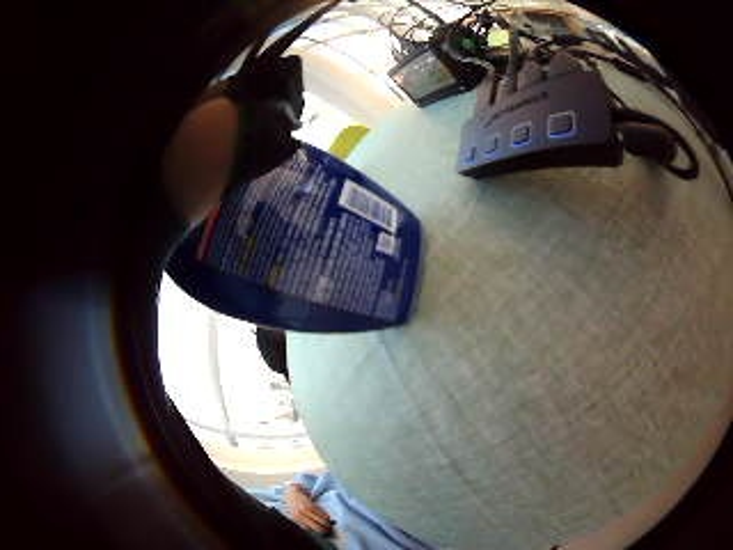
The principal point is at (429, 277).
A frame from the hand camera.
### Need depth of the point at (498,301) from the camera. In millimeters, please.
79

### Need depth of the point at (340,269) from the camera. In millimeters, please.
78

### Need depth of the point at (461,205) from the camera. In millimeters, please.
110

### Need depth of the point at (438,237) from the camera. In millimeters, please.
116

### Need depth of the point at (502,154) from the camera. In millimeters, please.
68

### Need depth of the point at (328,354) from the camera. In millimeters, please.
177

